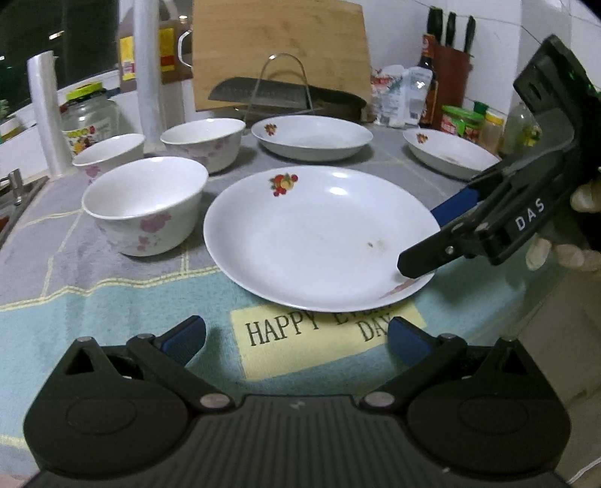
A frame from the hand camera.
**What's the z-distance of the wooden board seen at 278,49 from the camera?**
16.9 inches.

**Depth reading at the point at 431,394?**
2.2 inches.

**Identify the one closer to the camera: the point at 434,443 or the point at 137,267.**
The point at 434,443.

